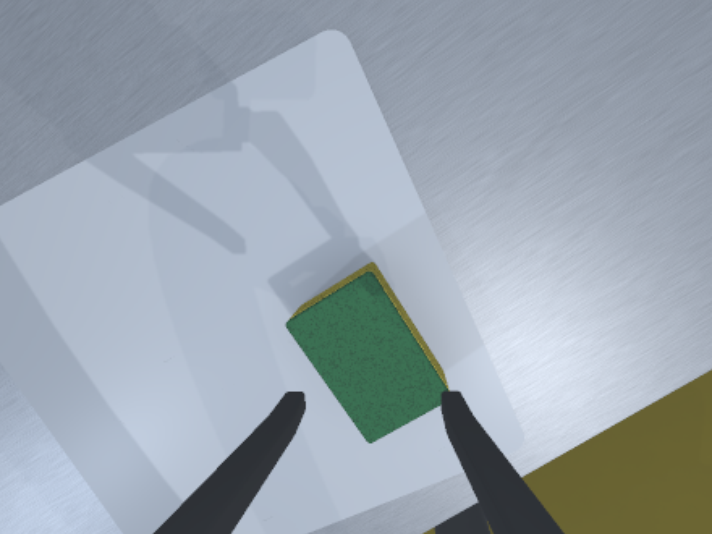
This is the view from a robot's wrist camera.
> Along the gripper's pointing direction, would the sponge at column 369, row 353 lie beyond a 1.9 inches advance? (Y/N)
Y
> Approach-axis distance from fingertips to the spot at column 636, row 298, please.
Roughly 4.4 inches
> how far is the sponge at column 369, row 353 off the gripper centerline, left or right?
0.2 inches to the left
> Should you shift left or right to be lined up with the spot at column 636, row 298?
Right
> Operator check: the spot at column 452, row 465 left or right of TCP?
Right
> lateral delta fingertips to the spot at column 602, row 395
6.5 inches to the right
